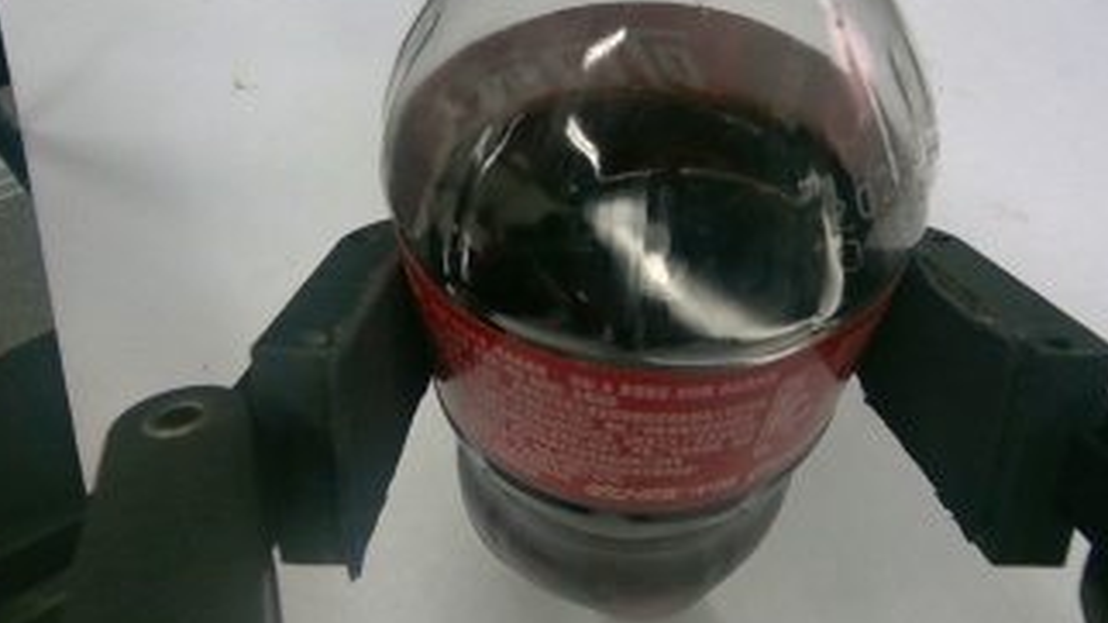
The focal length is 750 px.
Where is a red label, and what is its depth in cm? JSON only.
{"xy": [627, 438], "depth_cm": 7.6}
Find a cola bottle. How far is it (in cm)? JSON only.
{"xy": [658, 149], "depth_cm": 7.0}
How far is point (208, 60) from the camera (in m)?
0.318
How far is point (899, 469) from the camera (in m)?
0.189
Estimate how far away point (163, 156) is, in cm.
28.1
